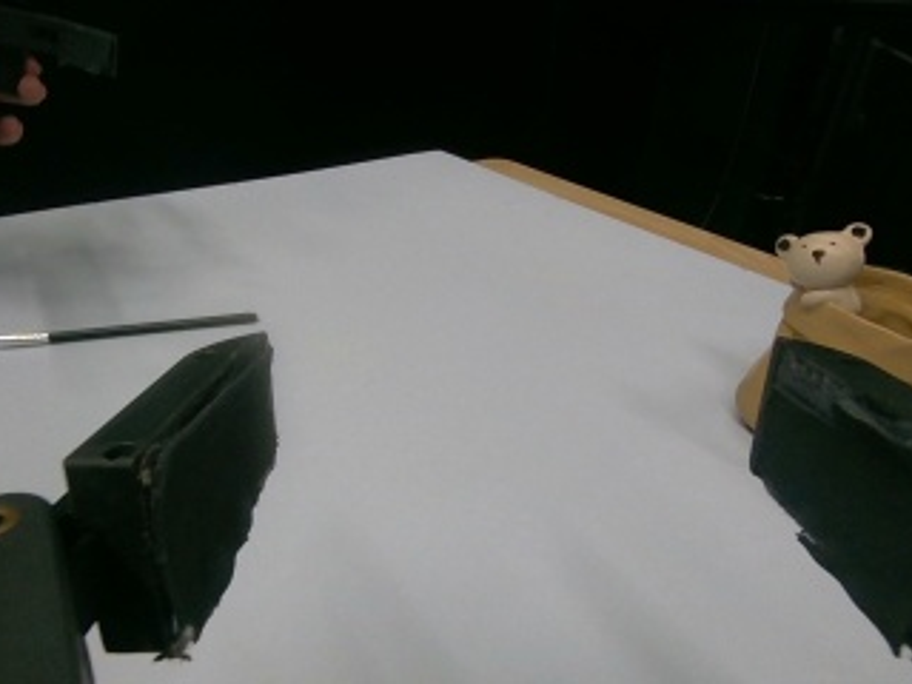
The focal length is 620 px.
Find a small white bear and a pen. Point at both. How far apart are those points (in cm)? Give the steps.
Small white bear: at (819, 255), depth ≈ 25.3 cm
Pen: at (7, 340), depth ≈ 35.1 cm
Gap across the image ≈ 40.6 cm
Depth gap = 35.1 - 25.3 = 9.8 cm
Distance = √(gap across the image² + depth gap²) = √(40.6² + 9.8²) = 41.8 cm
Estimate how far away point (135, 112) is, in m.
1.015
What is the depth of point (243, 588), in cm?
22.1
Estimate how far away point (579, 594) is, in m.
0.222
